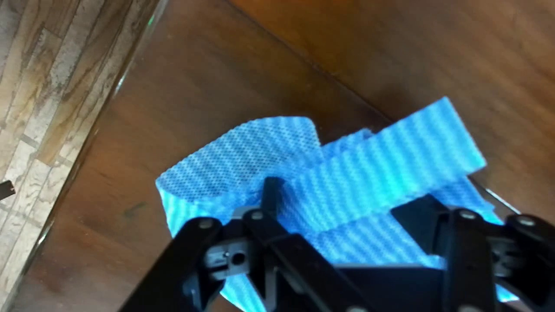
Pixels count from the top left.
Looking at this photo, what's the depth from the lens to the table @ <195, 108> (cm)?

15.2

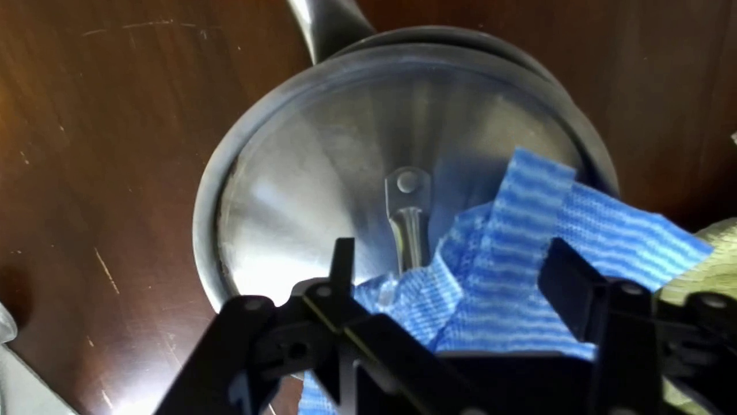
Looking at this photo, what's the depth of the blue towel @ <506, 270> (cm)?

15.7

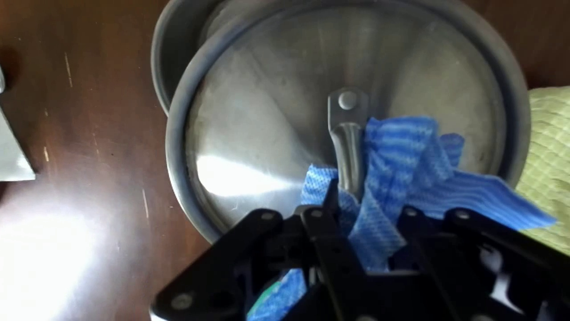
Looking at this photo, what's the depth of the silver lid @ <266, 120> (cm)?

17.4

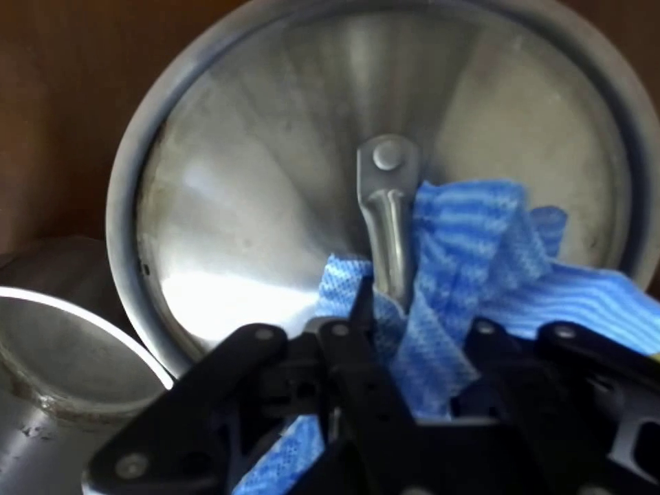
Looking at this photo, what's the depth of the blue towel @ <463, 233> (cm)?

15.3

